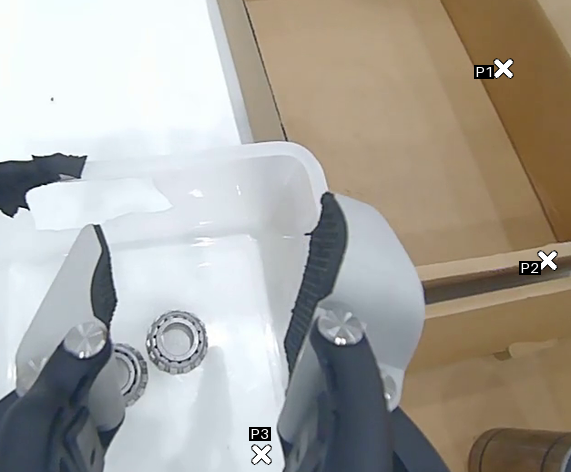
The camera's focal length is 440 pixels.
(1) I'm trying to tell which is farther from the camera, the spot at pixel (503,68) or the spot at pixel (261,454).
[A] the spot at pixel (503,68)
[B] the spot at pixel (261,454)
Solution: [A] the spot at pixel (503,68)
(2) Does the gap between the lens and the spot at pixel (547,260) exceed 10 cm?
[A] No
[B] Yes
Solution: [B] Yes
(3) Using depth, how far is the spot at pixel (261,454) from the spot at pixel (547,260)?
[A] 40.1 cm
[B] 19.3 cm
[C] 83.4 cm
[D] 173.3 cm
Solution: [B] 19.3 cm
